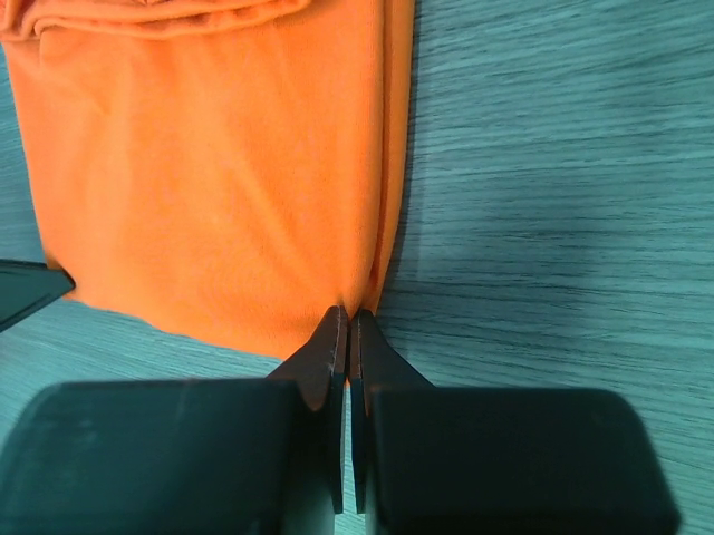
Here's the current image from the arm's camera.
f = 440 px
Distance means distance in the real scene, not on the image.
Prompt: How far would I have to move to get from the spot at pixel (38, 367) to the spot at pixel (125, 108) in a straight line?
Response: Straight line: 24.7 cm.

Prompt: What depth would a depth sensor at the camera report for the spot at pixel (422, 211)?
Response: 13.7 cm, roughly.

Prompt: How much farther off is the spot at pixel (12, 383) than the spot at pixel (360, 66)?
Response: About 23.9 cm further away.

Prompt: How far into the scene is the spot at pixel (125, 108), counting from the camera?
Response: I'd say 19.1 cm.

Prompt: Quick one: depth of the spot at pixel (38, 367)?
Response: 33.1 cm or so.

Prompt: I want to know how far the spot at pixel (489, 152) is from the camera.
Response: It's roughly 12.2 cm from the lens.

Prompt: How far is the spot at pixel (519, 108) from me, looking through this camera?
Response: It's roughly 11.6 cm from the lens.

